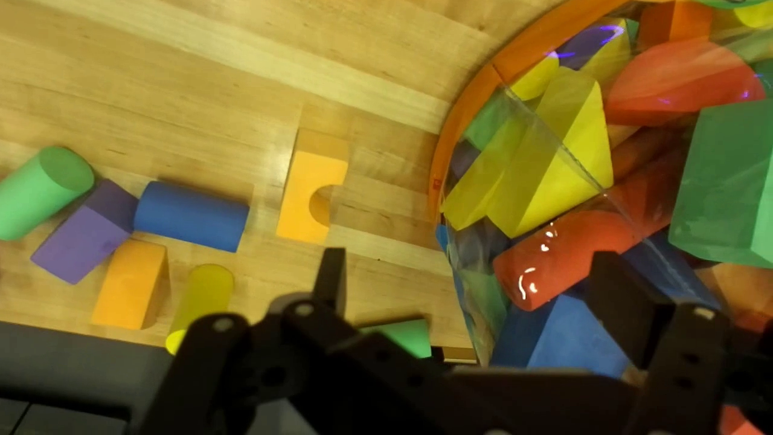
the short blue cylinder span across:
0.04 metres
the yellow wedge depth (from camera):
0.24 metres
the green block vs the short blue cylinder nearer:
the green block
